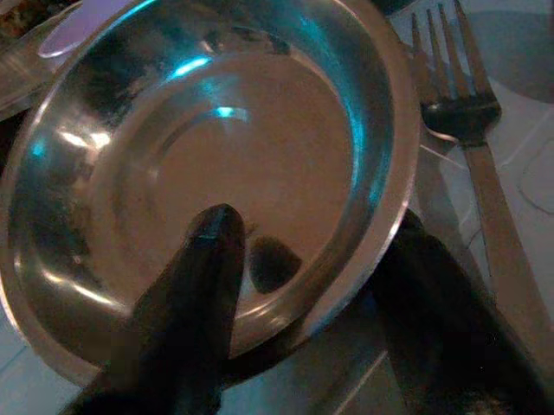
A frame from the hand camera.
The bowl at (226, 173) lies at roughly 0.138 m from the camera.
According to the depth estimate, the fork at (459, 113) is 0.111 m from the camera.
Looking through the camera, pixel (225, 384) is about 0.077 m away.
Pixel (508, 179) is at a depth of 0.097 m.
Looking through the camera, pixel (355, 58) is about 0.105 m away.
